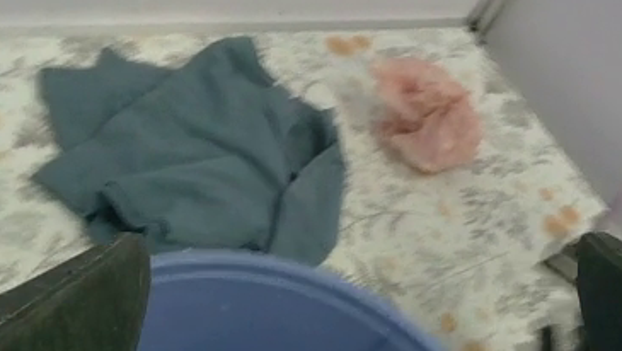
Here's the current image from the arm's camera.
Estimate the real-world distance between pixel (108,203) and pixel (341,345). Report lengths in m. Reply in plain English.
About 0.333 m apart.
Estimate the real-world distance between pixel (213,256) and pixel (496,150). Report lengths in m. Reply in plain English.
About 0.657 m apart.
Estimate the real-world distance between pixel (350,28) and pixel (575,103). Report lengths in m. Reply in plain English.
About 0.344 m apart.
